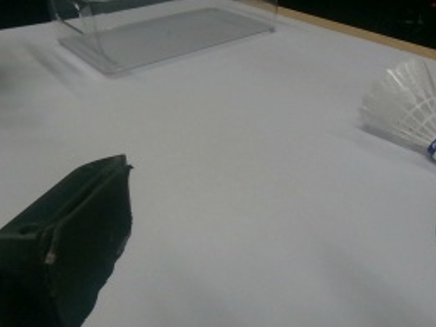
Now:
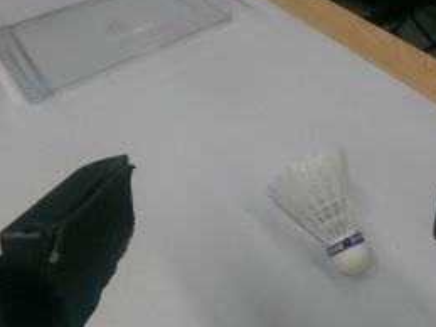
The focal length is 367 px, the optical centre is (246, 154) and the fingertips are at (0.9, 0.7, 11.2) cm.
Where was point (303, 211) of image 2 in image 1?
[396, 121]
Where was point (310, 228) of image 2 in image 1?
[406, 135]
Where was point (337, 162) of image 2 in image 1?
[416, 70]
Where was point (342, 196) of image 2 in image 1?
[430, 98]
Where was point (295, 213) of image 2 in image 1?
[388, 126]
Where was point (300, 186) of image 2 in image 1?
[388, 98]
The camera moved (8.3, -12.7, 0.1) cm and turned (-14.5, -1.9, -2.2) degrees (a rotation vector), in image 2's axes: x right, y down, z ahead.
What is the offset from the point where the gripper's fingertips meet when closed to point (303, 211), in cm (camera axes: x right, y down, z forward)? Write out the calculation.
Same point in image 1: (396, 121)
Lens distortion: small
Without the rotation = (396, 121) rotated by (14.5, 1.9, 2.2) degrees = (422, 28)
Shift in y = 28 - 211 = -183 px
Pixels from centre = 28 - 154 = -126 px
Depth = (focal length · move down - pixels from centre · move ahead) / shift = (367 · (-12.7) - (-126) · 0.1) / (-183) = (-4660.9 - (-12.6)) / (-183) = -4648.3 / (-183) = 25.4 cm
Right of the camera = (x - centre x) · depth / focal length = (303 - 246) · 25.4 / 367 = 3.9 cm
Down from the camera = (y - centre y) · depth / focal length = (211 - 154) · 25.4 / 367 = 3.9 cm
From the fingertips = (right, down, depth) - fingertips = (3.9, 3.9, 25.4) - (0.9, 0.7, 11.2) = (3.0, 3.2, 14.2) cm
Between the fingers? no
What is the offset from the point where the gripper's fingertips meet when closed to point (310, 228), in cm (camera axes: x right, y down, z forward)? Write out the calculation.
Same point in image 1: (406, 135)
Lens distortion: small
Without the rotation = (406, 135) rotated by (14.5, 1.9, 2.2) degrees = (431, 44)
Shift in y = 44 - 228 = -184 px
Pixels from centre = 44 - 154 = -110 px
Depth = (focal length · move down - pixels from centre · move ahead) / shift = (367 · (-12.7) - (-110) · 0.1) / (-184) = (-4660.9 - (-11)) / (-184) = -4649.9 / (-184) = 25.3 cm
Right of the camera = (x - centre x) · depth / focal length = (310 - 246) · 25.3 / 367 = 4.4 cm
Down from the camera = (y - centre y) · depth / focal length = (228 - 154) · 25.3 / 367 = 5.1 cm
From the fingertips = (right, down, depth) - fingertips = (4.4, 5.1, 25.3) - (0.9, 0.7, 11.2) = (3.5, 4.4, 14.1) cm
Between the fingers? no
